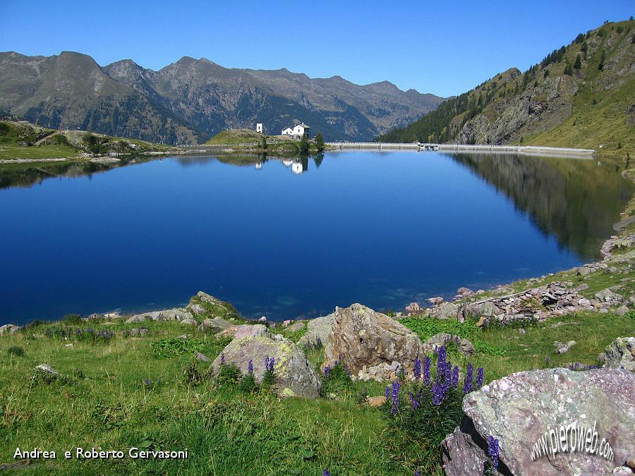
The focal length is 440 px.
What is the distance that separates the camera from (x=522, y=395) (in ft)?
22.6

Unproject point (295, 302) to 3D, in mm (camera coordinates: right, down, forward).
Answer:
(-1775, 5184, 35438)

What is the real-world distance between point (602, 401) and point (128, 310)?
3200cm

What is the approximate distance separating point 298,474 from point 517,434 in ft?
11.9

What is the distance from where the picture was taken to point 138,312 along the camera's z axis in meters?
32.2

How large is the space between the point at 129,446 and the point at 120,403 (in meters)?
1.78

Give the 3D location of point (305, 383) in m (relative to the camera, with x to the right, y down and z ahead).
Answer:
(-0.32, 3.75, 11.41)

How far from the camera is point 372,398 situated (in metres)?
11.5

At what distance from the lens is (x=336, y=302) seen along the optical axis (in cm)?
3572

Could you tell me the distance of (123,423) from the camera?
8656 millimetres

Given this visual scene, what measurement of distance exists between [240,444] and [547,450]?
5.17 m

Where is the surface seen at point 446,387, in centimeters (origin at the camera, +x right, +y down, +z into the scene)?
(251, 292, 865)

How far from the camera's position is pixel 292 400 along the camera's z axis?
10.8 metres

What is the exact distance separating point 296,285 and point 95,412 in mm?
30682

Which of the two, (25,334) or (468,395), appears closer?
(468,395)

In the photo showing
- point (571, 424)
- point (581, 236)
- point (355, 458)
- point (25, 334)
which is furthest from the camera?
point (581, 236)

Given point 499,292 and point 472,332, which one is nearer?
point 472,332

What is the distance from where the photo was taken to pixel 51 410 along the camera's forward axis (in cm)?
891

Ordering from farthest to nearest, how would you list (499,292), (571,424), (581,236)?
(581,236) > (499,292) > (571,424)

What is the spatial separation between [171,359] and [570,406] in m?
11.5

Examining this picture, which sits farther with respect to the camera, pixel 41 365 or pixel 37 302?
pixel 37 302

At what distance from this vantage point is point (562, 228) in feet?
197

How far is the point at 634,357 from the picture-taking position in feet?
37.2
